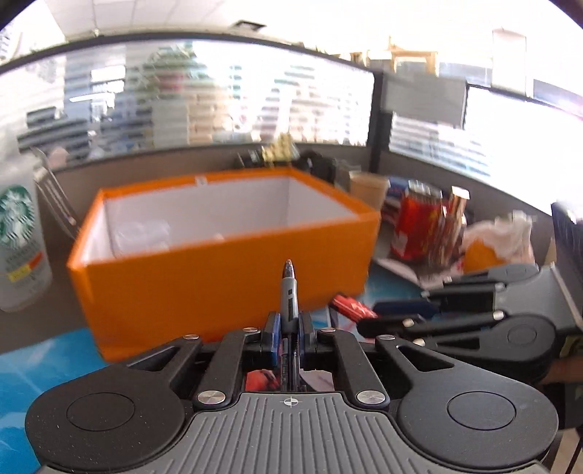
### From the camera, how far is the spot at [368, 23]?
300.9 cm

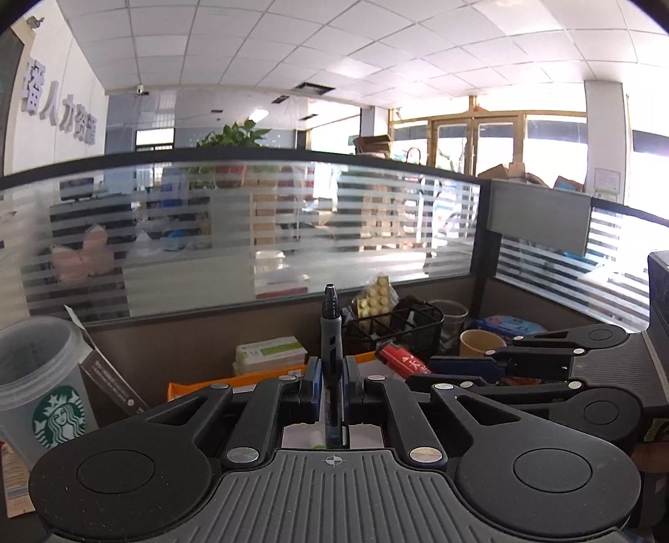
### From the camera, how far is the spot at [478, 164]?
391.1 cm

